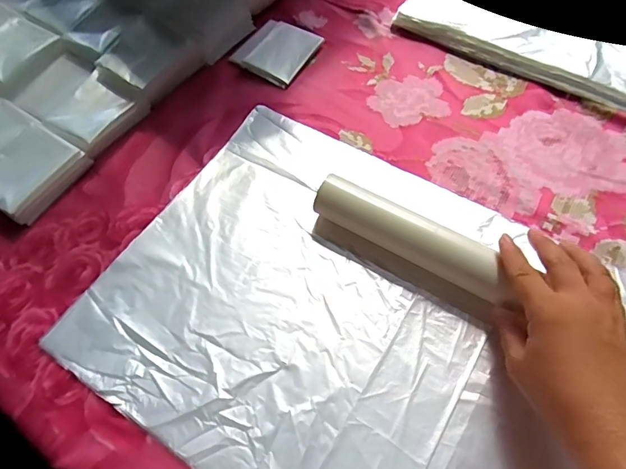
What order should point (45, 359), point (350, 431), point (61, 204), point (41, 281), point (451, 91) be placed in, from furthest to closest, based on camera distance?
point (451, 91), point (61, 204), point (41, 281), point (45, 359), point (350, 431)

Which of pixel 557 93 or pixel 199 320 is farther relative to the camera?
pixel 557 93

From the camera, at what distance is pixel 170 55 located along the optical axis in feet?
1.467

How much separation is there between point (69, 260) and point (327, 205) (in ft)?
0.772

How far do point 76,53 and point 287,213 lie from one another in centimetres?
29.9

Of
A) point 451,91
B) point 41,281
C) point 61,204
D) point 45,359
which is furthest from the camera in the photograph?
point 451,91

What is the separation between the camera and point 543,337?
0.268 m

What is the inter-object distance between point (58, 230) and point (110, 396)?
6.55 inches

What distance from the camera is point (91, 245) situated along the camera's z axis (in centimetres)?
39.3

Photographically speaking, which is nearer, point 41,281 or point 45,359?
point 45,359

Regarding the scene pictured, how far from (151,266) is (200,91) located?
21.5 cm

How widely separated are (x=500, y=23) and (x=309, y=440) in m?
0.482

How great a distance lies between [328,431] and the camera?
309mm

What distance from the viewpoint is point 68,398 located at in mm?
330

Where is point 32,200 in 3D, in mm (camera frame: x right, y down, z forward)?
(-260, -31, 399)

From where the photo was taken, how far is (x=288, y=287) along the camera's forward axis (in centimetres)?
36.5

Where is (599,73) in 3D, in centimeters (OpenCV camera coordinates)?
(30.0, -16.8, 45.2)

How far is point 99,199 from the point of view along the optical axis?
418mm

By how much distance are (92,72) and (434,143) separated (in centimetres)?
36.3

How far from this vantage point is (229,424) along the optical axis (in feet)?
1.030

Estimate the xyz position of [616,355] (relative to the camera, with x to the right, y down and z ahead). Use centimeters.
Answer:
(17.9, 7.2, 25.4)

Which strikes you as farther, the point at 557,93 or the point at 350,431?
the point at 557,93

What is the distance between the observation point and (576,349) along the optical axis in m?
0.256
